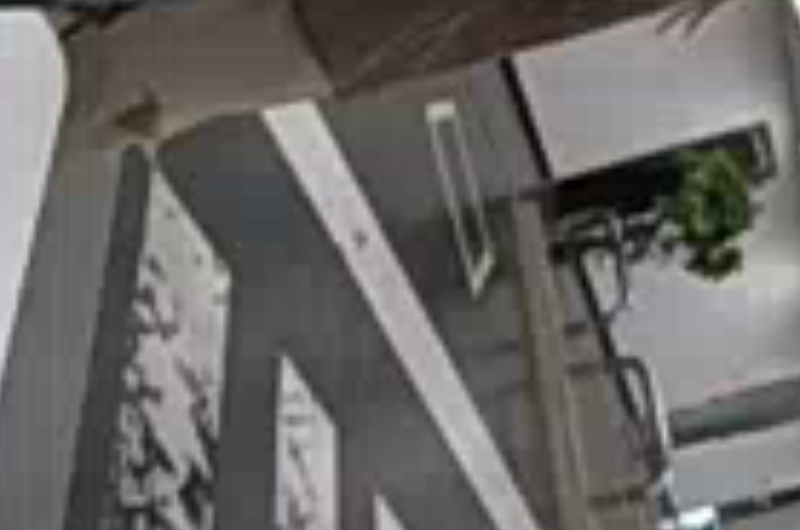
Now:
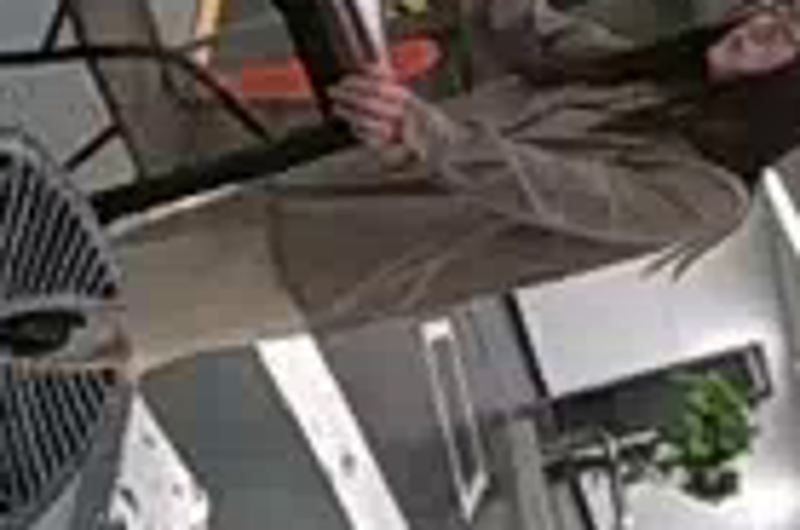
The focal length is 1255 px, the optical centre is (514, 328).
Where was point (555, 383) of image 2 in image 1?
[558, 164]
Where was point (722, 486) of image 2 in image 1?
[724, 264]
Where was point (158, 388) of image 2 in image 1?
[178, 160]
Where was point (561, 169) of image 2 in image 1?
out of view
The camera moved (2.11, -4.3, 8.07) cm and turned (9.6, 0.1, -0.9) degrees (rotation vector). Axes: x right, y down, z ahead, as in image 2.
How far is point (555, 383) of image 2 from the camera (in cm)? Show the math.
Match in image 1: (558, 164)
Lens distortion: small
Corrected for the turn = (558, 164) rotated by (-9.6, -0.1, 0.9) degrees = (556, 376)
Parallax in y = 376 - 383 = -7 px, too small to triangulate
Depth by eye ~ 1024.7 cm
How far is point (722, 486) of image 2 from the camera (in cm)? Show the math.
Match in image 1: (724, 264)
Lens distortion: small
Corrected for the turn = (724, 264) rotated by (-9.6, -0.1, 0.9) degrees = (722, 478)
Parallax in y = 478 - 486 = -8 px, too small to triangulate
Depth by eye ~ 975.1 cm
